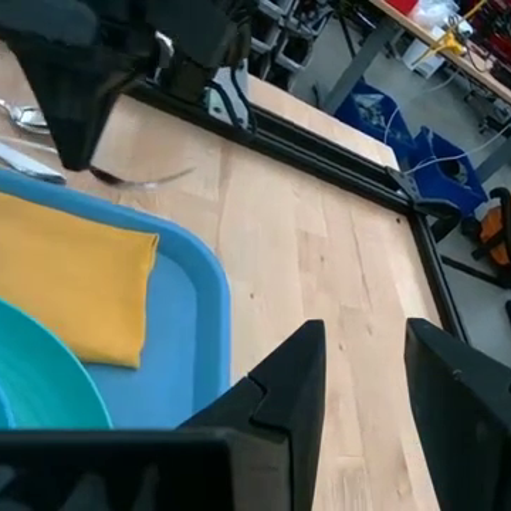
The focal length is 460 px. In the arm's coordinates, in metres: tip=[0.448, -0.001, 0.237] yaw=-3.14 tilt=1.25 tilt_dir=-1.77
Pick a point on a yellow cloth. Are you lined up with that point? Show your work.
Yellow cloth: at (66, 264)
Going straight down, the gripper lands: below the picture
Error right in the picture ≈ -0.094 m
Error up in the picture ≈ 0.174 m
Picture right, in the arm's axes = (cos(yaw), sin(yaw)) = (cos(-3.14), sin(-3.14)) = (-1.000, -0.002)
Picture up, in the arm's axes = (-sin(yaw), cos(yaw)) = (0.002, -1.000)
Move = error right × picture right + error up × picture up = -0.094 × (-1.000, -0.002) + 0.174 × (0.002, -1.000) = (0.094, -0.174) m
Goal = tip + move = (0.448, -0.001) + (0.094, -0.174) = (0.542, -0.175) m
Length of the move = √(0.094² + (-0.174)²) = 0.198 m
Lined up (within 0.02 m)? 0.198 ≥ 0.02, so no
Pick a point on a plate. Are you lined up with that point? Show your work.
Plate: at (47, 383)
Going straight down, the gripper lands: below the picture
Error right in the picture ≈ -0.068 m
Error up in the picture ≈ 0.079 m
Picture right, in the arm's axes = (cos(yaw), sin(yaw)) = (cos(-3.14), sin(-3.14)) = (-1.000, -0.002)
Picture up, in the arm's axes = (-sin(yaw), cos(yaw)) = (0.002, -1.000)
Move = error right × picture right + error up × picture up = -0.068 × (-1.000, -0.002) + 0.079 × (0.002, -1.000) = (0.068, -0.079) m
Goal = tip + move = (0.448, -0.001) + (0.068, -0.079) = (0.516, -0.080) m
Length of the move = √(0.068² + (-0.079)²) = 0.104 m
Lined up (within 0.02 m)? 0.104 ≥ 0.02, so no
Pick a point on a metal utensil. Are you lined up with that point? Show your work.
Metal utensil: at (27, 118)
Going straight down, the gripper lands: below the picture
Error right in the picture ≈ -0.180 m
Error up in the picture ≈ 0.302 m
Picture right, in the arm's axes = (cos(yaw), sin(yaw)) = (cos(-3.14), sin(-3.14)) = (-1.000, -0.002)
Picture up, in the arm's axes = (-sin(yaw), cos(yaw)) = (0.002, -1.000)
Move = error right × picture right + error up × picture up = -0.180 × (-1.000, -0.002) + 0.302 × (0.002, -1.000) = (0.181, -0.302) m
Goal = tip + move = (0.448, -0.001) + (0.181, -0.302) = (0.629, -0.303) m
Length of the move = √(0.181² + (-0.302)²) = 0.352 m
Lined up (within 0.02 m)? 0.352 ≥ 0.02, so no
